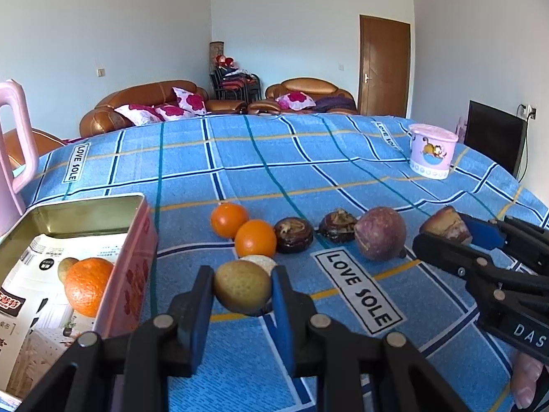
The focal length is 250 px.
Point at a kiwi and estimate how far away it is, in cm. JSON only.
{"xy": [242, 287], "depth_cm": 10.5}
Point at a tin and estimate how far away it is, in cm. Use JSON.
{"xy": [124, 257], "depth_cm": 15.3}
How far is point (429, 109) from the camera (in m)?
2.801
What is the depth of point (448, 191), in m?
0.318
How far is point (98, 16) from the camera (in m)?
1.779
